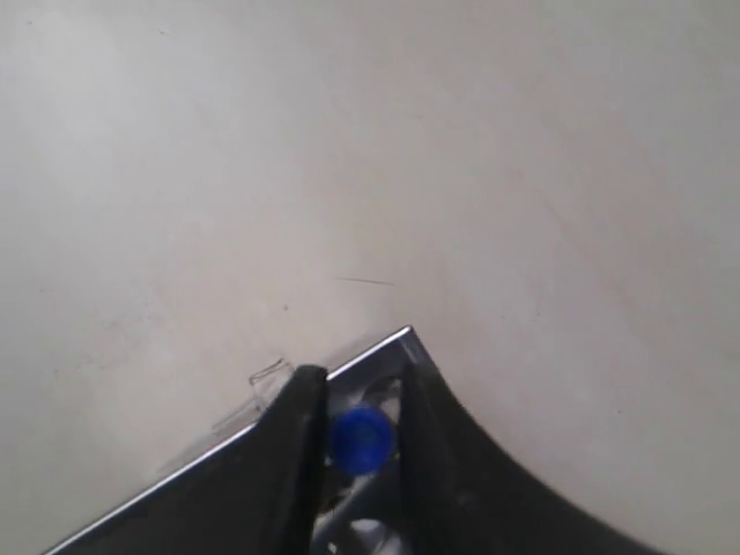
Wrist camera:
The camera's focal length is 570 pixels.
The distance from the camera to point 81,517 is 9 in.
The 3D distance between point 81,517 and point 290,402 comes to 7 in.
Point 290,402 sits 4 in from the camera.
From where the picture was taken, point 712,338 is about 10 in away.
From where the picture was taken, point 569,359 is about 10 in away.
